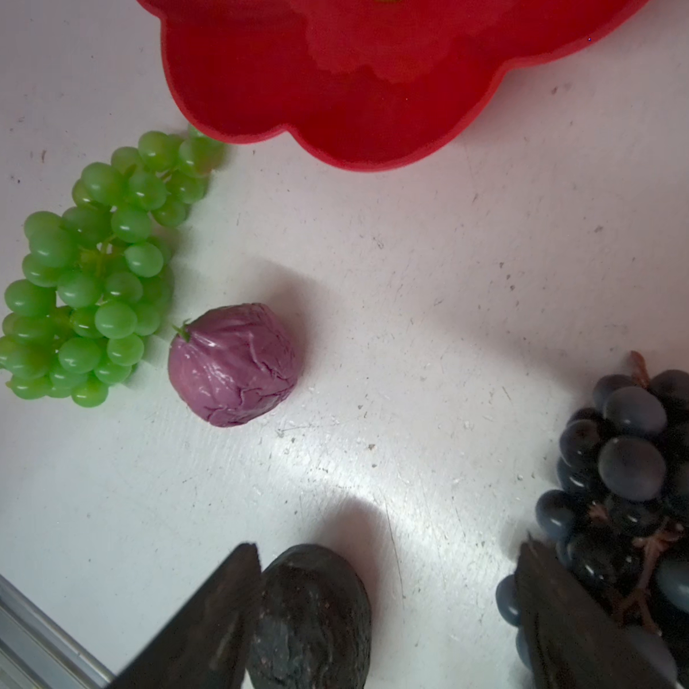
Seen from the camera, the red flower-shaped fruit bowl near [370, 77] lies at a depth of 20 centimeters.
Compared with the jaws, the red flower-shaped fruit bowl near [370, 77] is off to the left.
